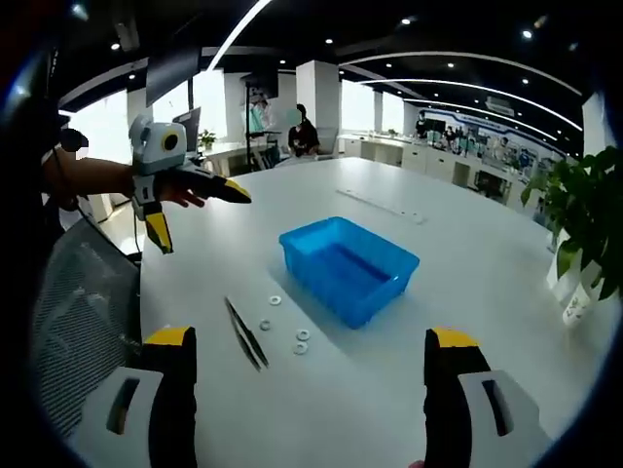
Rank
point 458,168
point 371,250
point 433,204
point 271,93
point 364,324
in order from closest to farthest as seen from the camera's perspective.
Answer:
point 364,324
point 371,250
point 433,204
point 271,93
point 458,168

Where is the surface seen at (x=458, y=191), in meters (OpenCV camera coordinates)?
(0.638, -0.207, 0.732)

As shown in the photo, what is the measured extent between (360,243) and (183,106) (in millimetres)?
4104

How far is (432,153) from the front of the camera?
210.3 centimetres

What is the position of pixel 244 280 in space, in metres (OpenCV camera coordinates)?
(-0.103, 0.062, 0.291)

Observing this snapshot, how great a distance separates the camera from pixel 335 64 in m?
3.25

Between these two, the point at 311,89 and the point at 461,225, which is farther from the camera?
the point at 311,89

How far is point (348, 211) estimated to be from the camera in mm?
505

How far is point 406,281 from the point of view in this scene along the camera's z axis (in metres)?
0.24

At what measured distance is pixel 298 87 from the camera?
355.4 centimetres

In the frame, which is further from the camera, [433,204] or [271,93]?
[271,93]

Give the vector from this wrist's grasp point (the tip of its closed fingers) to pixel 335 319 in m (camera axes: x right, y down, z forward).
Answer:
(0.022, 0.035, 0.108)

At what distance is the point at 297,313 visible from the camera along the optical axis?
242 millimetres

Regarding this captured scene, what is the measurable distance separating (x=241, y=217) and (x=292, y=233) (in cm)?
22.8

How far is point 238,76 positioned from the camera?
290.9cm

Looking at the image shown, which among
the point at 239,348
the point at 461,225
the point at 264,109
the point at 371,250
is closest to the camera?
the point at 239,348

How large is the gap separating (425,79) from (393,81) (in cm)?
100.9

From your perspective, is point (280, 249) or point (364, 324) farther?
point (280, 249)

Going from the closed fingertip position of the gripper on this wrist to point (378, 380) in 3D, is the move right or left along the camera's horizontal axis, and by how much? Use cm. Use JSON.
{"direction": "right", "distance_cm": 5.9}

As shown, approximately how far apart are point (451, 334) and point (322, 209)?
456 millimetres

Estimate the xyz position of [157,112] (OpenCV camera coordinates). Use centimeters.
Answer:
(-284.2, -228.3, 238.7)

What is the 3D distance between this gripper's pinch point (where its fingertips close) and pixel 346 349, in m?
0.10

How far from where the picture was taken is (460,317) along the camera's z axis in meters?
0.21

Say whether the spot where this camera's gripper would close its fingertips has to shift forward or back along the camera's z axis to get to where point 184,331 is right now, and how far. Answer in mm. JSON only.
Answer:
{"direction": "back", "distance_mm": 43}

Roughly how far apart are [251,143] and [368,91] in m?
3.93

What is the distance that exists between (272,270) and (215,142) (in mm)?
3731

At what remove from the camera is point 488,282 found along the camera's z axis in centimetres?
26.2
